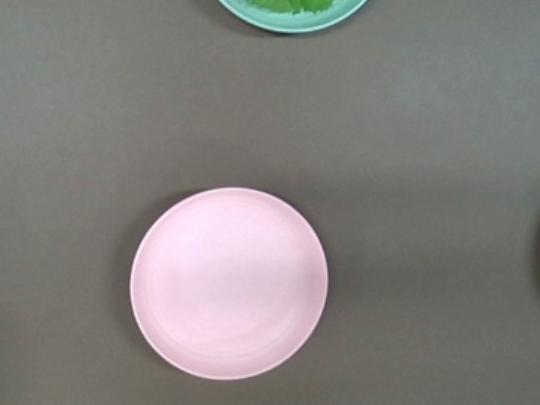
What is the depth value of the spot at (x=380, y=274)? about 632 millimeters
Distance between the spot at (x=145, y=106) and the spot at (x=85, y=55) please about 74 millimeters
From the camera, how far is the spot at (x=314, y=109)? about 594 millimeters
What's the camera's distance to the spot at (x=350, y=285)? about 627 millimeters
